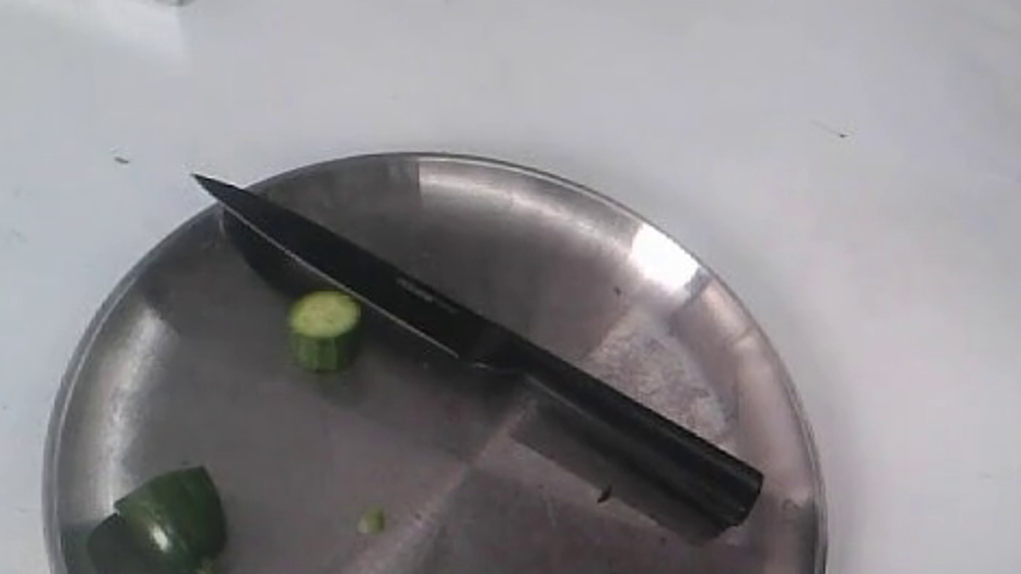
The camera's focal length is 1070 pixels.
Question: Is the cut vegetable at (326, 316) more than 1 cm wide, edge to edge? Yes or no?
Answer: yes

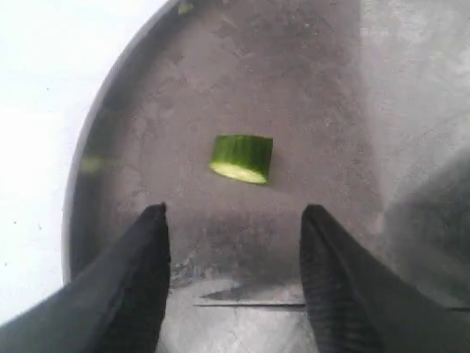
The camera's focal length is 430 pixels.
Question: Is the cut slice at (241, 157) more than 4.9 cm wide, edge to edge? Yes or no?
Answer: no

